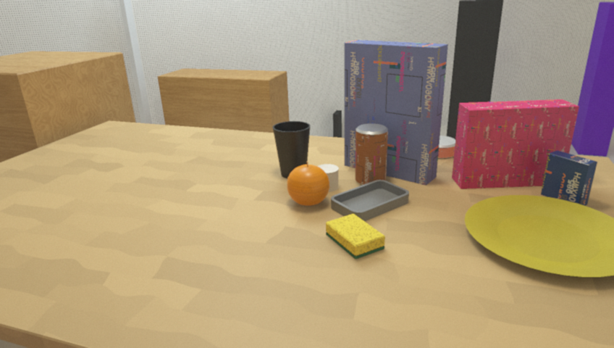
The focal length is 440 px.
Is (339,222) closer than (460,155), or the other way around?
(339,222)

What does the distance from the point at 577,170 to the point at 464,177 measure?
0.646 feet

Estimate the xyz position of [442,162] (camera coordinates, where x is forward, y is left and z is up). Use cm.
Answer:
(105.3, -32.2, 2.9)

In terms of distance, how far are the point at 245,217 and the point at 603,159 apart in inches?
33.15

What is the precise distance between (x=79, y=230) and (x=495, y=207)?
0.761 m

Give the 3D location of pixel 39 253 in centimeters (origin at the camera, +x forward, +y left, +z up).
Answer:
(73.6, 44.7, -13.2)

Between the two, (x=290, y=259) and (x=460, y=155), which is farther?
(x=460, y=155)

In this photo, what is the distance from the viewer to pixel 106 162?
112.3 cm

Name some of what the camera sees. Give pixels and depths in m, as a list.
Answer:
- box [510, 141]: 0.872 m
- can [371, 153]: 0.902 m
- tray [370, 199]: 0.876 m
- cup [292, 145]: 0.946 m

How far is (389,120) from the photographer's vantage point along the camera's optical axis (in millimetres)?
935

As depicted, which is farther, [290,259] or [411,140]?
[411,140]

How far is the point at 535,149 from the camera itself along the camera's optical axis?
0.880 metres

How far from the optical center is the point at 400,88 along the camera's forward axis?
2.940 ft

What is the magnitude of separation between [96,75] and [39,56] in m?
0.244

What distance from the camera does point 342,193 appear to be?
34.03 inches

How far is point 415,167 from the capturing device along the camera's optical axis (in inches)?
36.75

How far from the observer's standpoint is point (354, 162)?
102.8 centimetres

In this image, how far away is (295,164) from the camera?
0.969 metres
